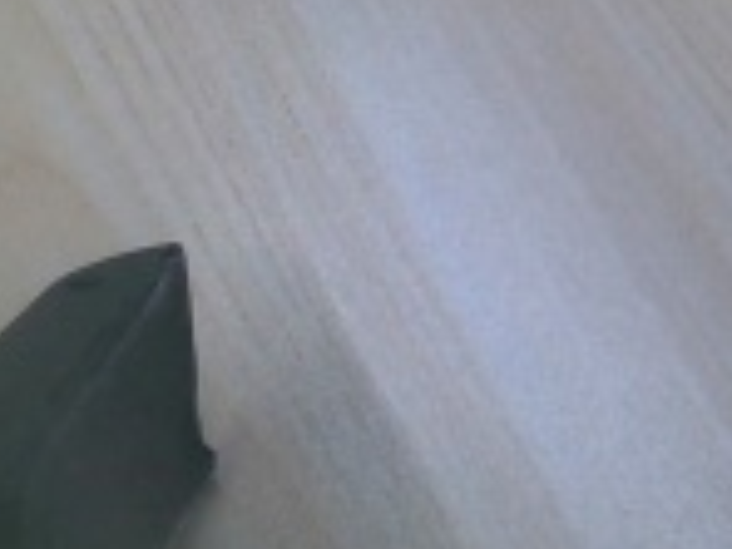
Find the distance between the spot at pixel (x=71, y=254) and the camera. (Unit: millimeters) 121
distance from camera to the spot at pixel (x=116, y=42), in millimeters? 135
The spot at pixel (x=116, y=225): more than 60 mm from the lens or not? yes
At what distance from the camera does the spot at pixel (x=304, y=487) appear, in millimeters? 105
